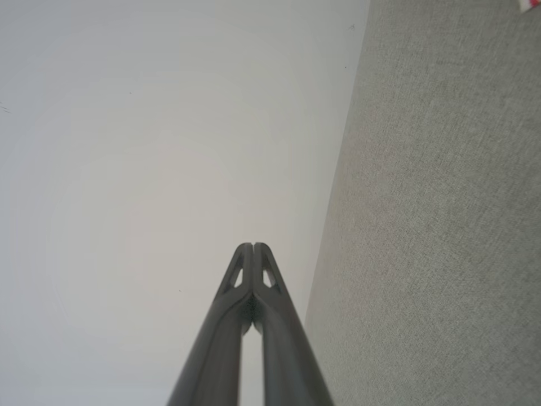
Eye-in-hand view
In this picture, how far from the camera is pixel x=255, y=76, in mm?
554
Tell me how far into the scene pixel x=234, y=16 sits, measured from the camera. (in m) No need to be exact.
0.51
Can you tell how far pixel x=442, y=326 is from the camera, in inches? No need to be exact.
7
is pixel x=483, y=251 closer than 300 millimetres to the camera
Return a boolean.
True
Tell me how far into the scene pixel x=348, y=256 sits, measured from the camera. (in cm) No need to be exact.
30
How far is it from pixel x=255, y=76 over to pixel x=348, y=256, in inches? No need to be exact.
16
